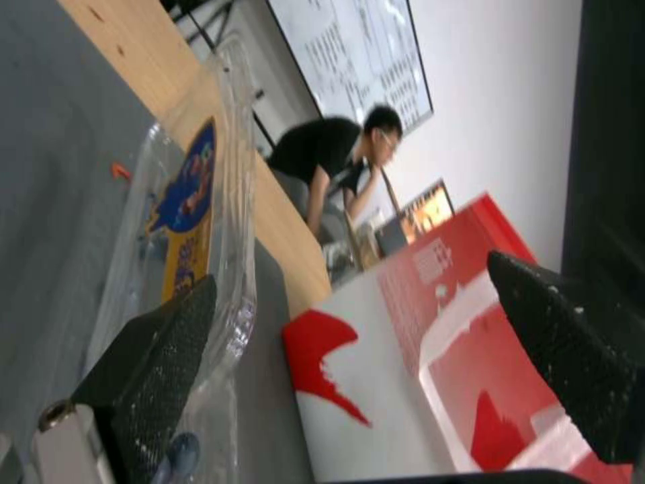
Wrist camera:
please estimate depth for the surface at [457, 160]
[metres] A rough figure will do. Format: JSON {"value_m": 3.36}
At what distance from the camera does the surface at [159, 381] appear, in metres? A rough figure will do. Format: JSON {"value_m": 0.08}
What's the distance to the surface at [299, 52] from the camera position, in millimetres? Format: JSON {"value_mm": 2460}
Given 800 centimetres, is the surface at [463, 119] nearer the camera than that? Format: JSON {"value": true}
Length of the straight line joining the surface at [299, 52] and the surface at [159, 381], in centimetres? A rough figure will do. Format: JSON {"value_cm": 263}
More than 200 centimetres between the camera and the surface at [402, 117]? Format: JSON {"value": true}
